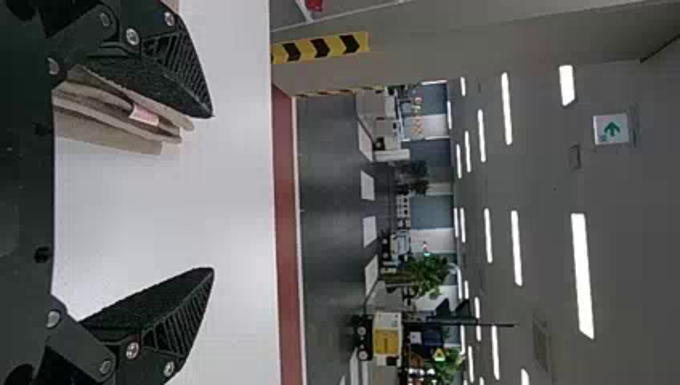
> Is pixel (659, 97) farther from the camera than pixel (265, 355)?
Yep.
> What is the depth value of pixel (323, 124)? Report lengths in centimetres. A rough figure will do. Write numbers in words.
Four hundred twenty-seven centimetres.
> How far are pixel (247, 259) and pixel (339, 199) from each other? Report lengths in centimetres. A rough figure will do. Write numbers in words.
Four hundred forty-one centimetres.
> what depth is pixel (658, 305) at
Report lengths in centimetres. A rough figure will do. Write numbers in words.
Two hundred fifty centimetres.
